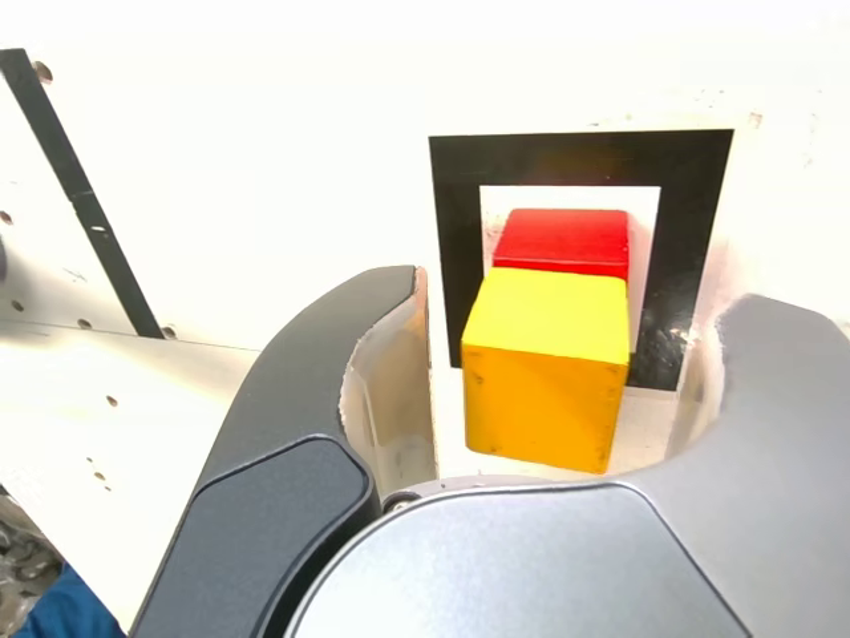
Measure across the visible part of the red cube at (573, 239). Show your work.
Physical span ≈ 4.0 cm
Edges: (502, 233), (629, 245)
Span in pixels = √((629 - 502)² + (245 - 233)²) = 128 px
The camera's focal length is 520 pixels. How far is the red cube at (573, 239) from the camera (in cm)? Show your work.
Distance = focal length · physical span / span in pixels = 520 · 4.0 / 128 = 16.2 cm
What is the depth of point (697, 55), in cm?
14.9
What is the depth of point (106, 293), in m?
0.288
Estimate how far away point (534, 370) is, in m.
0.128
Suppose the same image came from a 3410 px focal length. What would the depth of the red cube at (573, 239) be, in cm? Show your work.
Distance = focal length · physical span / span in pixels = 3410 · 4.0 / 128 = 106.6 cm
